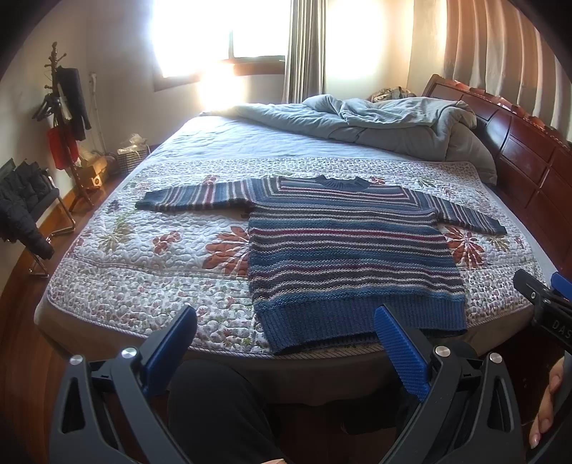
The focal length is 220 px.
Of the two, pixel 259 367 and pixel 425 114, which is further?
pixel 425 114

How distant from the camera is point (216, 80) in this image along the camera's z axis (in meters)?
1.653

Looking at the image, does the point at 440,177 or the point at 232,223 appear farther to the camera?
the point at 440,177

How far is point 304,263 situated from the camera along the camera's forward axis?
439mm

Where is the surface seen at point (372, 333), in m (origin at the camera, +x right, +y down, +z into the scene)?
(0.149, 0.157, 0.334)

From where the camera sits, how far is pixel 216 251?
1.509ft

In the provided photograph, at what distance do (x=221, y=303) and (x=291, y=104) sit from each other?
1533mm

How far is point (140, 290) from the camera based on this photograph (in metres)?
0.375

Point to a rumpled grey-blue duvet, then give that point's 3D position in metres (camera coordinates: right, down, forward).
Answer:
(375, 125), at (0.461, -0.603, 0.940)

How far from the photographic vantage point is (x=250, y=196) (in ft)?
1.931

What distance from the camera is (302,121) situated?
1.127 meters

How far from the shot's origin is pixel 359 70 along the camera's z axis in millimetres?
1584

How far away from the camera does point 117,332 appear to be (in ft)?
0.988

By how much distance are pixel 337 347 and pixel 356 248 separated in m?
0.225

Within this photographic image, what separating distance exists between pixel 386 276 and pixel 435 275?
0.135 m

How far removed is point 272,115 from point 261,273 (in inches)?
45.89

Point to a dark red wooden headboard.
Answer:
[528,157]

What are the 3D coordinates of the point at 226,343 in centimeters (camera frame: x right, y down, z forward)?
(-9.7, 16.4, 32.0)

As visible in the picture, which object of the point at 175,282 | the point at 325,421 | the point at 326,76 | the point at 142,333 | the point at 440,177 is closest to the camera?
the point at 142,333
